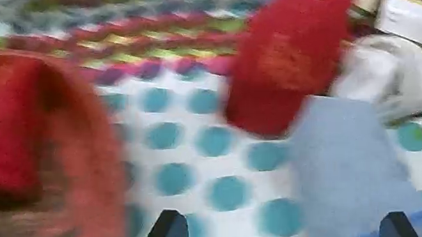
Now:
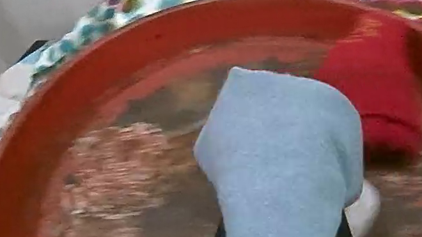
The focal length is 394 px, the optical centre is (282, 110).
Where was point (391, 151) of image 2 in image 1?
[1, 193]
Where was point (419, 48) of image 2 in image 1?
[57, 83]
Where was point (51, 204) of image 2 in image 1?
out of view
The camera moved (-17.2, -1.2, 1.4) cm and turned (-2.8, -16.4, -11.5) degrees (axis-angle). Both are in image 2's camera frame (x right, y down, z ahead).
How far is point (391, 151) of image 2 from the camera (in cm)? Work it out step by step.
Same point in image 1: (1, 193)
Lens distortion: too large to triangulate
Estimated depth ≈ 21.8 cm
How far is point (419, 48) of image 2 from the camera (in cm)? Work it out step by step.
Same point in image 1: (57, 83)
Lens distortion: too large to triangulate
Estimated depth ≈ 26.2 cm
